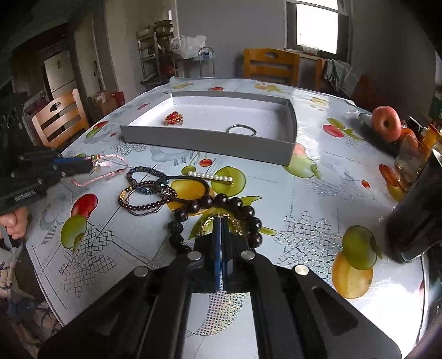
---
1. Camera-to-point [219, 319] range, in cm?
In this image, the depth of point [219, 319] is roughly 10.0 cm.
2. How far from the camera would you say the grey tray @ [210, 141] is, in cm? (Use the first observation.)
Looking through the camera, the grey tray @ [210, 141] is about 23.0 cm away.
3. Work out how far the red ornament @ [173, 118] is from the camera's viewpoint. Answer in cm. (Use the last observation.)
The scene depth at the red ornament @ [173, 118] is 31.1 cm.
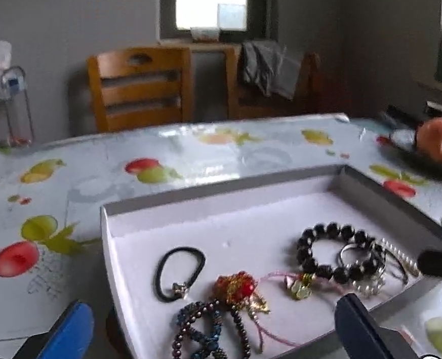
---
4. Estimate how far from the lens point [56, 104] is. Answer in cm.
The camera is separated from point [56, 104] by 114.6 cm.
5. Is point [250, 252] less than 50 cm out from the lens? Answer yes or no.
Yes
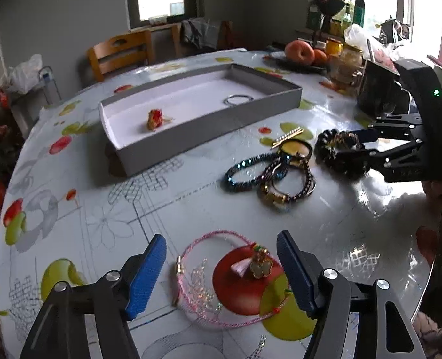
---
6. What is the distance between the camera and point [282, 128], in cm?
The z-distance from the camera to point [282, 128] is 25.9 cm.
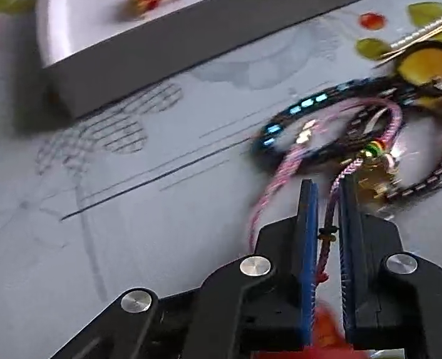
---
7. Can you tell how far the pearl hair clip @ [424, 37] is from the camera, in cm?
The picture puts the pearl hair clip @ [424, 37] at a depth of 18.4 cm.
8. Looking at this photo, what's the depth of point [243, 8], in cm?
Along the camera's viewing axis, point [243, 8] is 18.5 cm out.
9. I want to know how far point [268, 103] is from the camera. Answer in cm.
The estimated depth of point [268, 103] from the camera is 18.3 cm.
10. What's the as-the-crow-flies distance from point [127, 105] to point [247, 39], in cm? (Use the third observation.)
A string stretched from point [127, 105] to point [247, 39] would measure 139.6 cm.
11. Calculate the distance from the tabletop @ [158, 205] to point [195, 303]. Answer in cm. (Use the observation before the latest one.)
Measured point to point, the tabletop @ [158, 205] and point [195, 303] are 9.3 cm apart.
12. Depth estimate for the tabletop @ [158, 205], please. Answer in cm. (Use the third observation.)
Relative to the camera, the tabletop @ [158, 205] sits at a depth of 17.3 cm.
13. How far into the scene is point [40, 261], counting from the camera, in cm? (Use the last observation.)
The distance from the camera to point [40, 261] comes out to 16.2 cm.
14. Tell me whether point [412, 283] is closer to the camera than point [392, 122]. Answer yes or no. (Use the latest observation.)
Yes
